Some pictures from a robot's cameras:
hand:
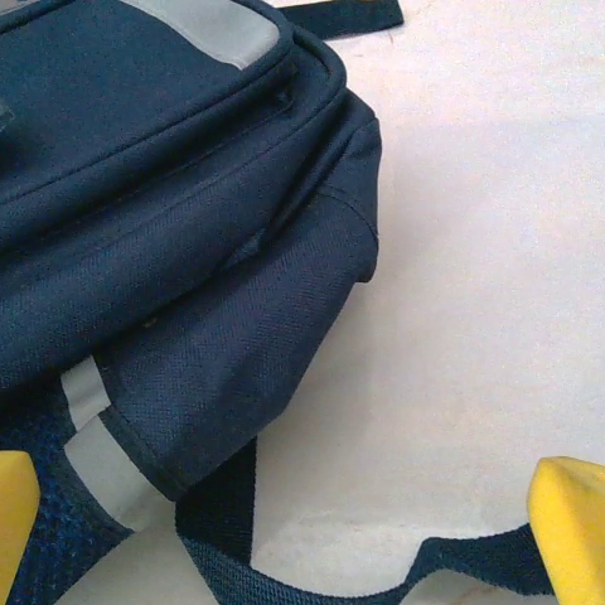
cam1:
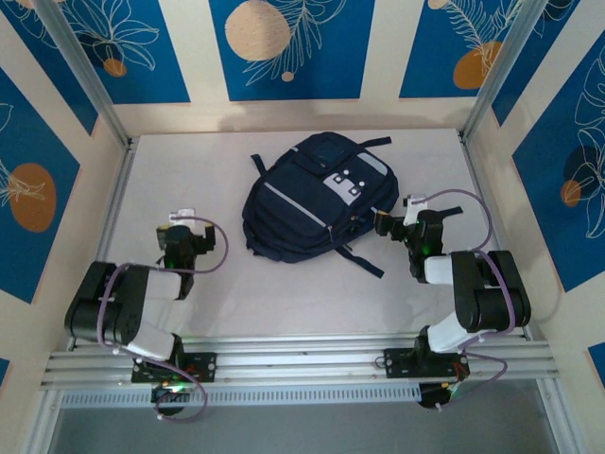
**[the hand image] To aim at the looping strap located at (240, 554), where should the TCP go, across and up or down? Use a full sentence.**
Lining the jaws up with the looping strap located at (240, 554) requires a translation of 1 centimeter left and 6 centimeters down.

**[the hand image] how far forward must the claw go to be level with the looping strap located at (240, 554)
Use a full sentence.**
Depth-wise, along the approach, the looping strap located at (240, 554) lies in front of the fingers by 3 centimeters.

